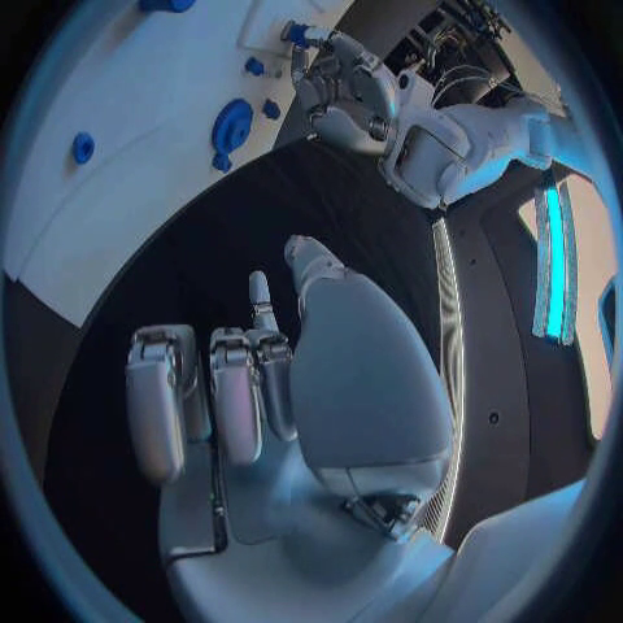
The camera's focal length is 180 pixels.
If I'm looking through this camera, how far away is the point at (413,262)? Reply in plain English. The point at (413,262) sits about 142.8 cm away.
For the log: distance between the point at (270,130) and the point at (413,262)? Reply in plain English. Looks like 158.0 cm.
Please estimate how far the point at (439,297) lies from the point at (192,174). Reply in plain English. I get 216.5 cm.
